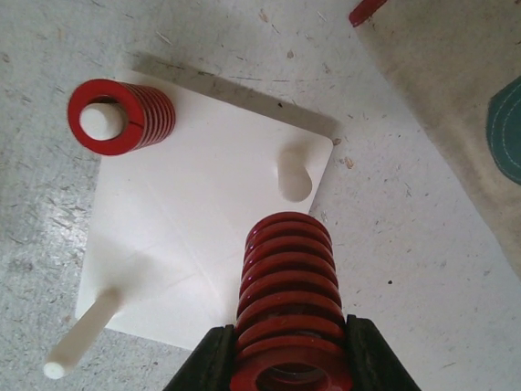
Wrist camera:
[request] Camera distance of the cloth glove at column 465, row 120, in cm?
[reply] 19.6 cm.
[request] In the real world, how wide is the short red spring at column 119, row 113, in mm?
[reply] 27 mm.
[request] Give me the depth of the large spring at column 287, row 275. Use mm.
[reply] 94 mm.
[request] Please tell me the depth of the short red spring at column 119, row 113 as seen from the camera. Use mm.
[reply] 136 mm.
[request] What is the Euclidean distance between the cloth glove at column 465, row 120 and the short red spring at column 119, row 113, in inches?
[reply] 7.0 in.
